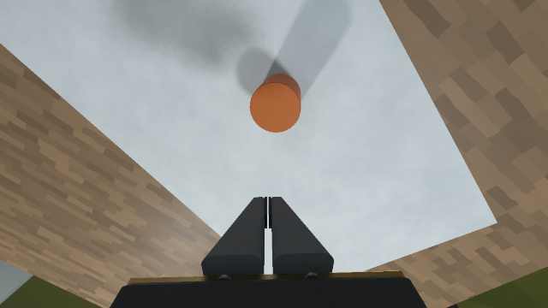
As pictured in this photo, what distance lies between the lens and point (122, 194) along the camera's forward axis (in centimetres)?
37.2

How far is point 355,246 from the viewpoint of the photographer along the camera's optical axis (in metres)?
0.367

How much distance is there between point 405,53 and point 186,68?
24.5 cm

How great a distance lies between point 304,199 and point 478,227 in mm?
253

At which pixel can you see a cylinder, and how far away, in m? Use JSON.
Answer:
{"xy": [276, 103], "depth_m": 0.213}

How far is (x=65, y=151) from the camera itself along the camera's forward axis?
343mm

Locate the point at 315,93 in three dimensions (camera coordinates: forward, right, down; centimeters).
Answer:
(26.2, 4.9, -7.1)

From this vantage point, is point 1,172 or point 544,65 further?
point 1,172

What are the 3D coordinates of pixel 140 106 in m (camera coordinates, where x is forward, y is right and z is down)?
(0.295, -0.176, -0.063)

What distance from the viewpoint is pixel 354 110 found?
0.266m

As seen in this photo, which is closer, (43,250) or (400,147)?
(400,147)

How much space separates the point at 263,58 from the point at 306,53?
0.049m

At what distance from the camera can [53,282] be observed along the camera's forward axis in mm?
528

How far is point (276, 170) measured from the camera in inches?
12.46

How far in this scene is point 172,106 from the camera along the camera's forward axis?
0.290 m

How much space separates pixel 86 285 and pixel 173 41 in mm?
602

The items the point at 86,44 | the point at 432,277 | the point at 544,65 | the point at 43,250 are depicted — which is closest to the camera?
the point at 544,65

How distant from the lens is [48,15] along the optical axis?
0.256m
